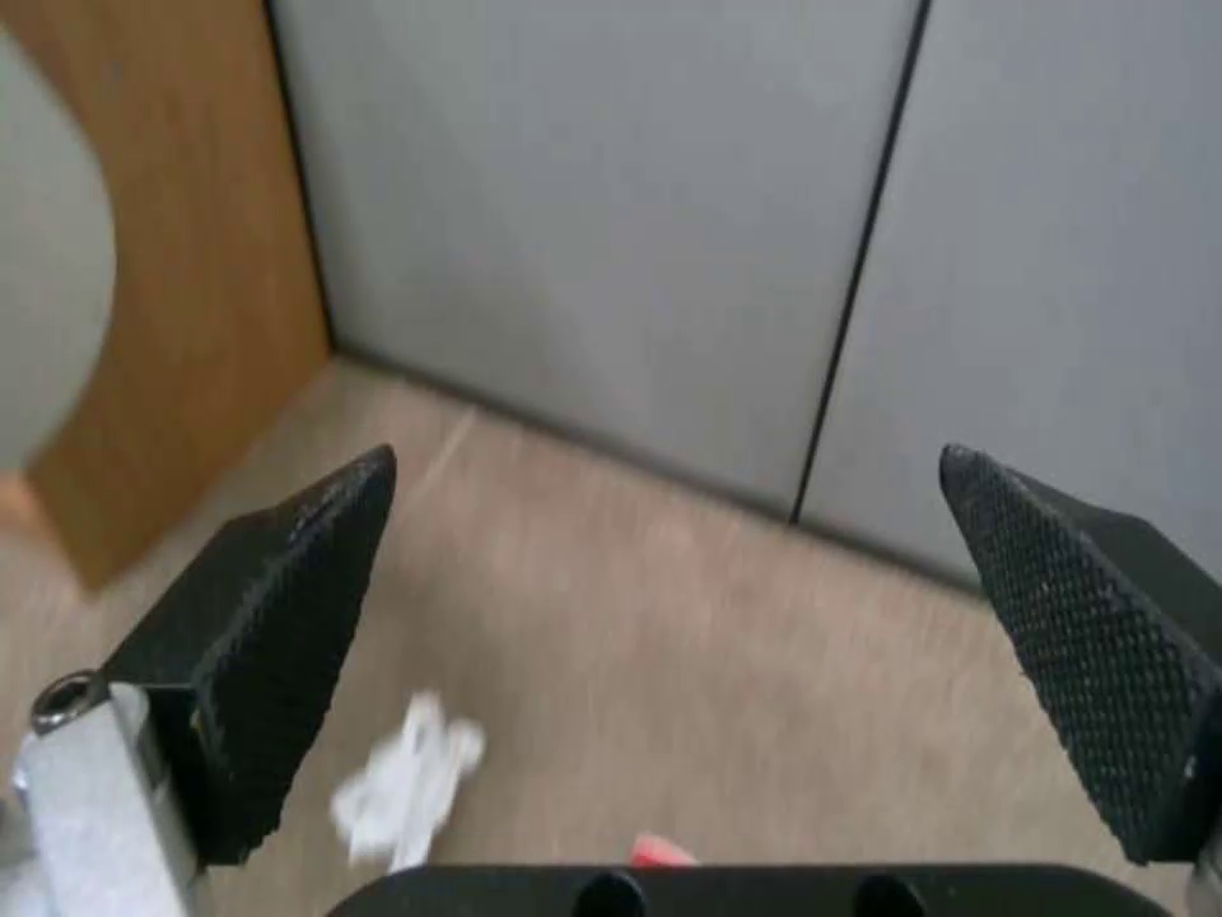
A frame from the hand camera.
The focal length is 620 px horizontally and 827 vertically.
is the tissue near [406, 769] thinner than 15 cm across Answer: Yes.
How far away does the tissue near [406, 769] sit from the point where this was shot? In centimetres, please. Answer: 40.0
